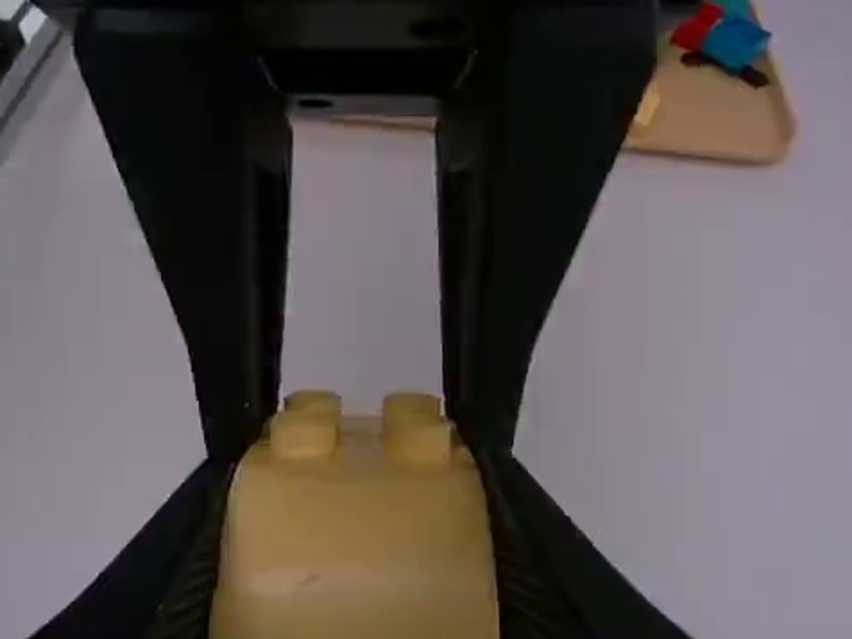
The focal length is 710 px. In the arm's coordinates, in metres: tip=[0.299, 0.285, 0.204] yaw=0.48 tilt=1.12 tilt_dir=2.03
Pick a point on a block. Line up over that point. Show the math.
Block: at (357, 561)
Where the gripper would land: (363, 494)
Gap right in the image ≈ -0.002 m
Gap up in the image ≈ -0.012 m
Image right, in the arm's axes = (cos(yaw), sin(yaw)) = (cos(0.48), sin(0.48)) = (0.887, 0.462)
Image up, in the arm's axes = (-sin(yaw), cos(yaw)) = (-0.462, 0.887)
Move = gap right · image right + gap up · image up = -0.002 · (0.887, 0.462) + (-0.012) · (-0.462, 0.887) = (0.004, -0.012) m
Target = tip + move = (0.299, 0.285) + (0.004, -0.012) = (0.303, 0.273) m
Distance to move = √(0.004² + (-0.012)²) = 0.013 m
Lined up already (within 0.02 m)? 0.013 < 0.02, so yes
